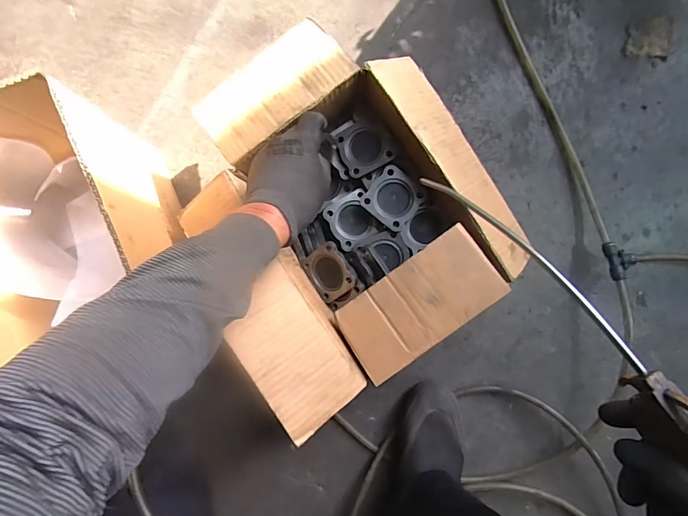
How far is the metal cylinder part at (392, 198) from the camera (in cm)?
52.0
